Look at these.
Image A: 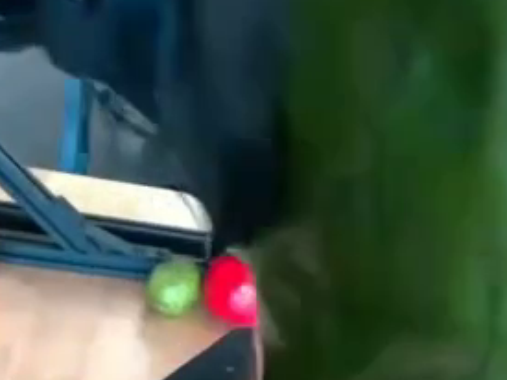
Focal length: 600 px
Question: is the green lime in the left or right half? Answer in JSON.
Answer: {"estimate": "left"}

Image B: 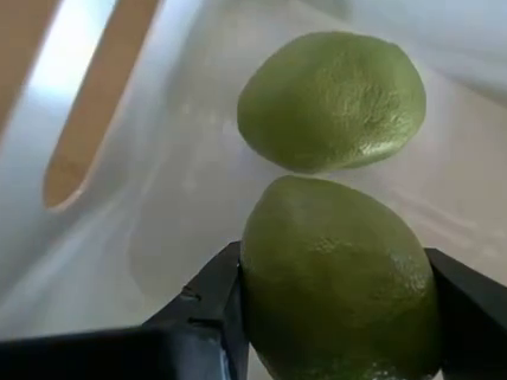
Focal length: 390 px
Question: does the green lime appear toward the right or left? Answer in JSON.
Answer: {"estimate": "right"}

